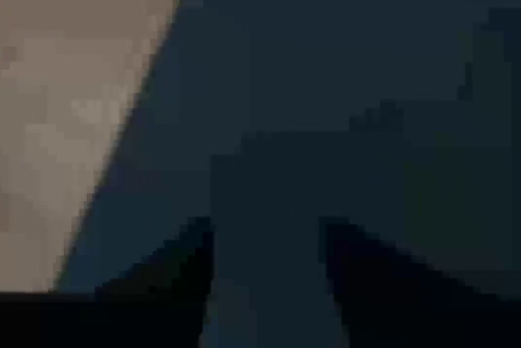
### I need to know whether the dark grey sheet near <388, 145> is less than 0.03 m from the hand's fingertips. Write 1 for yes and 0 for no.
0

